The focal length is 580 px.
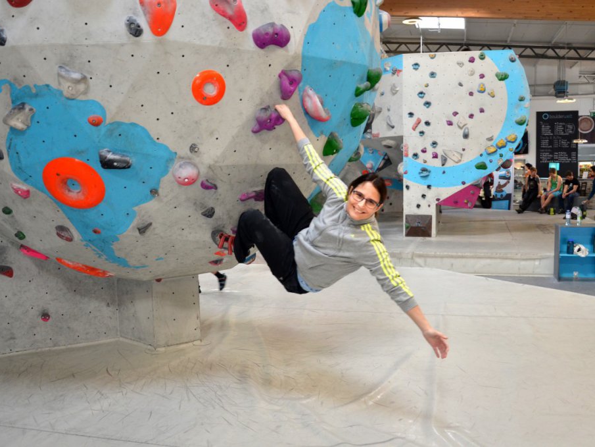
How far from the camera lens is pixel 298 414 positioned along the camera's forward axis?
3.13m

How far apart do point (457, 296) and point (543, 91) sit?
21.5m

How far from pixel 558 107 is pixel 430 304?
66.0 ft

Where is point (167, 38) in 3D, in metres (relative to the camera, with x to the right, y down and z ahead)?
(-0.56, -0.80, 2.52)

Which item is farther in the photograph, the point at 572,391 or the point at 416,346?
the point at 416,346

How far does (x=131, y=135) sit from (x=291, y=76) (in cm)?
80

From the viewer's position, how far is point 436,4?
9.76m

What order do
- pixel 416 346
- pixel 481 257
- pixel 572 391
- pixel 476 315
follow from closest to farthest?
pixel 572 391 → pixel 416 346 → pixel 476 315 → pixel 481 257

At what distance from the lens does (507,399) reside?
328 centimetres

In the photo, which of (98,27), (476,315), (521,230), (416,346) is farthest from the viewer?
(521,230)

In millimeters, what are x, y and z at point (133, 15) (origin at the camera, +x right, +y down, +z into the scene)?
(-699, -888, 2486)

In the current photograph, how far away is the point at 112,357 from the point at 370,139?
7109 millimetres

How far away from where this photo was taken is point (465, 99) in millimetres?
9166

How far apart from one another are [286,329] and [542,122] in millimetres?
19664

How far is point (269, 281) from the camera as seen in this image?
6.50m

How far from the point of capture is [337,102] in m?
3.13

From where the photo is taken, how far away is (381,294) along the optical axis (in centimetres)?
578

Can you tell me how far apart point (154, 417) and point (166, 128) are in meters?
1.55

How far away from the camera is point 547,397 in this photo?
329cm

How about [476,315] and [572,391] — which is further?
[476,315]

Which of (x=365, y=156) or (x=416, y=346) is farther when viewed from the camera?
(x=365, y=156)

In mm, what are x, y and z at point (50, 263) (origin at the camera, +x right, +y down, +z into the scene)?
(-1755, 285, 4134)

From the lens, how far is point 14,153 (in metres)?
2.77
